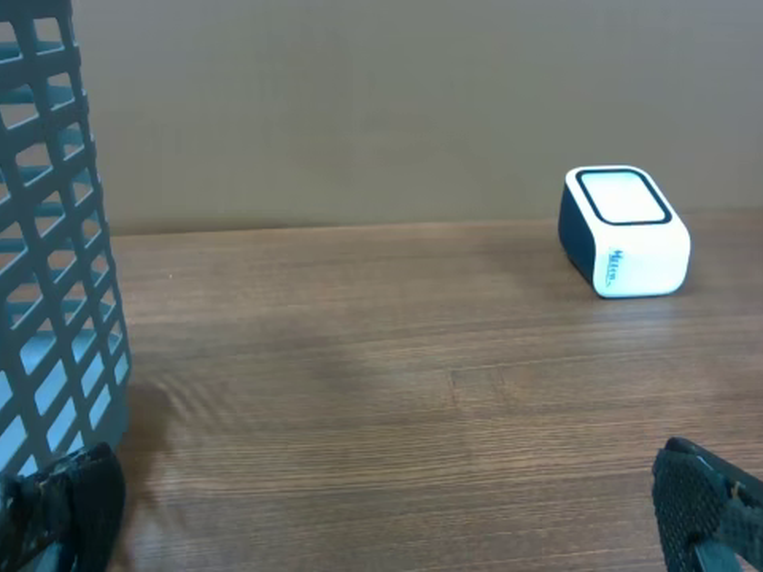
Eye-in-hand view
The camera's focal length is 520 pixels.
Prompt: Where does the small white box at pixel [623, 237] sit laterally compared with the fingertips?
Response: Close to 20.1 centimetres to the right.

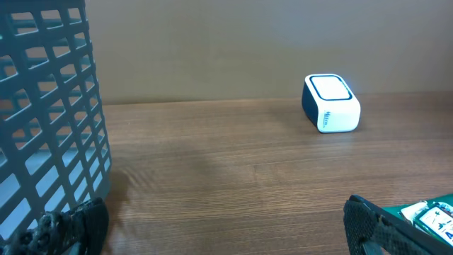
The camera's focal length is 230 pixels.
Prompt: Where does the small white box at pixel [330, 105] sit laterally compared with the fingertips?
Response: Close to 20.1 centimetres to the right.

